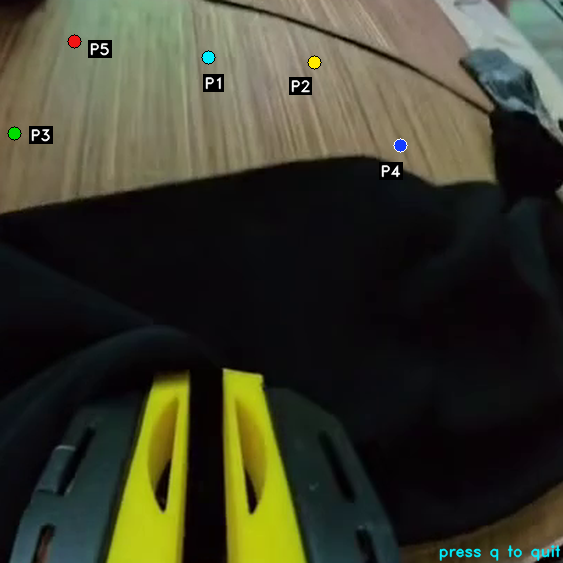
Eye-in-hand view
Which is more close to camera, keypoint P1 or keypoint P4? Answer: Keypoint P1
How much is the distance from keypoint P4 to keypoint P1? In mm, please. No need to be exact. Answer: 246mm
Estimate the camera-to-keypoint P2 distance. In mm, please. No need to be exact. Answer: 491mm
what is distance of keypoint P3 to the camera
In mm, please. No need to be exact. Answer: 277mm
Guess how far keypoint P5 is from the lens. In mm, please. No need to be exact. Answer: 353mm
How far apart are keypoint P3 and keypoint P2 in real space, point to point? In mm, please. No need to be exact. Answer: 374mm
